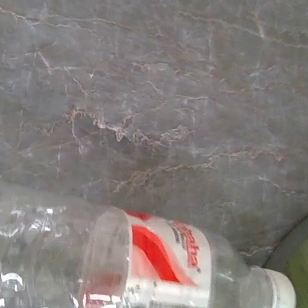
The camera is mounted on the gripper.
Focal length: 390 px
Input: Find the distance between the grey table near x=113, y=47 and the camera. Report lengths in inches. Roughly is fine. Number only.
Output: 10
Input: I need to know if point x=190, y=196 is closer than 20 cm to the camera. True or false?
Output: false
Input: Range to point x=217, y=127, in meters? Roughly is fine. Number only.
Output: 0.28
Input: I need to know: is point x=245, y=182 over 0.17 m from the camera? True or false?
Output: true
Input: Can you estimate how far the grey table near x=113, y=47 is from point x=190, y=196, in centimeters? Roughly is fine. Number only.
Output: 11
